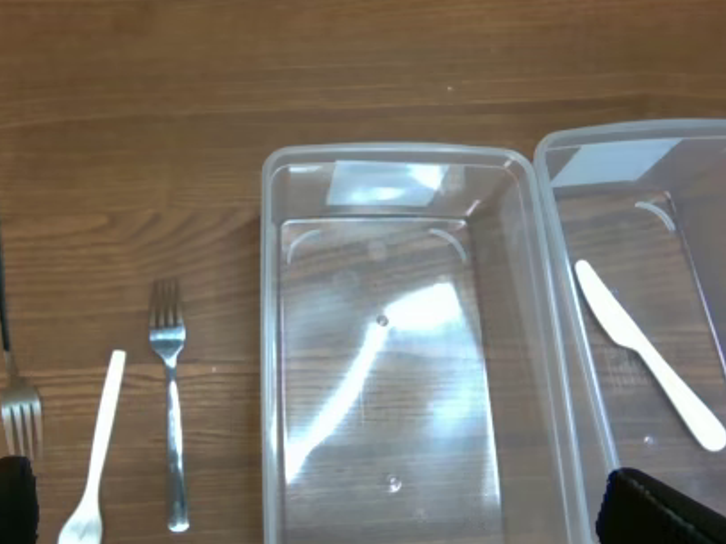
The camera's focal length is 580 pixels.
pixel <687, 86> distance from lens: 58 centimetres
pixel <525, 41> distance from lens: 56 centimetres
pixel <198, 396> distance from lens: 42 centimetres
